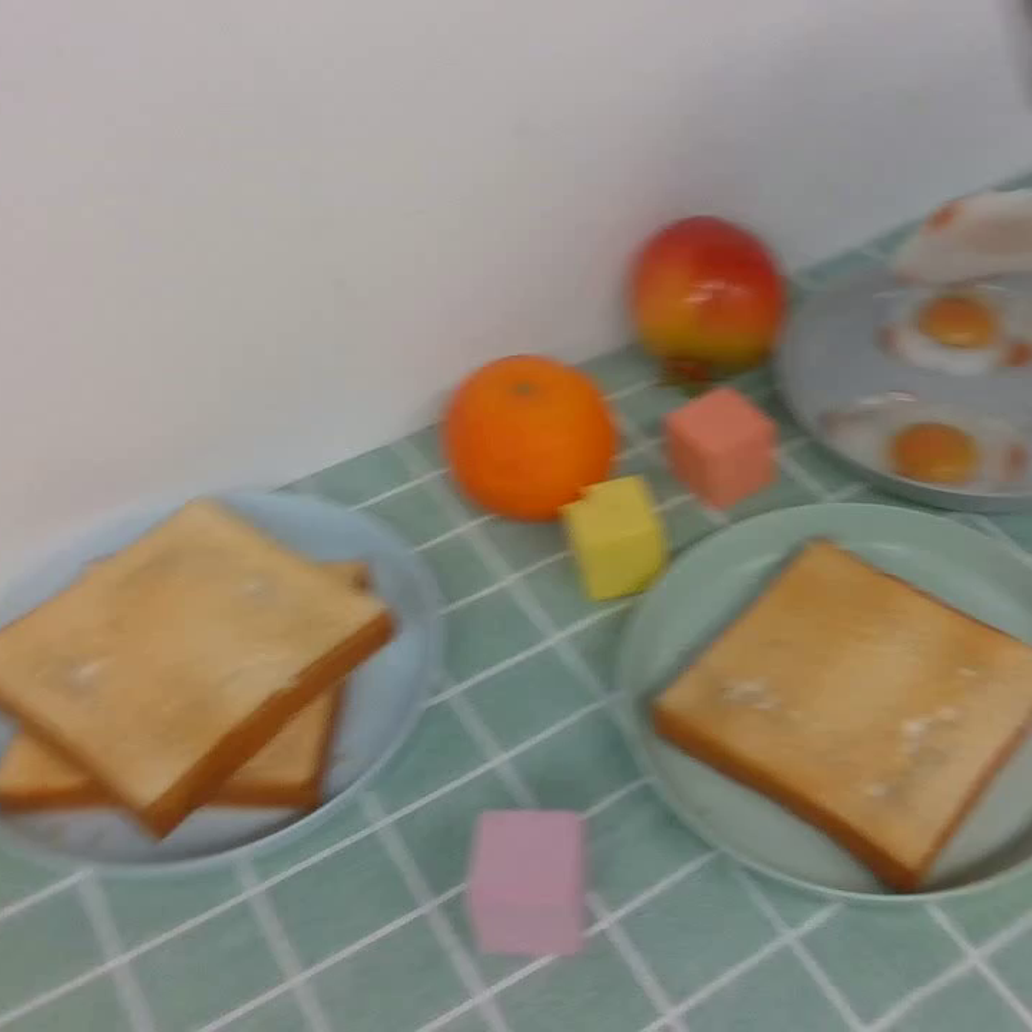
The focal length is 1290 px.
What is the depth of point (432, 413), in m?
0.630
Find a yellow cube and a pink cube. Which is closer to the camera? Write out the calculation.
Yellow cube: at (612, 525), depth ≈ 53.0 cm
Pink cube: at (529, 840), depth ≈ 42.3 cm
Compare the depths: 42.3 < 53.0
Closer: pink cube
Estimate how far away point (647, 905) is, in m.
0.450
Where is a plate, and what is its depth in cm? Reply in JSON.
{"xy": [943, 556], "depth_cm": 56.7}
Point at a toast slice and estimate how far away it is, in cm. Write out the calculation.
Location: (860, 700)
Edges: (738, 616), (988, 781)
Size in the image = √((988 - 738)² + (781 - 616)²) = 300 px
Real size ≈ 11.4 cm
Depth = focal length × real size / size in the image = 1290 × 11.4 / 300 = 49.0 cm
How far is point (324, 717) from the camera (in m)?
0.480
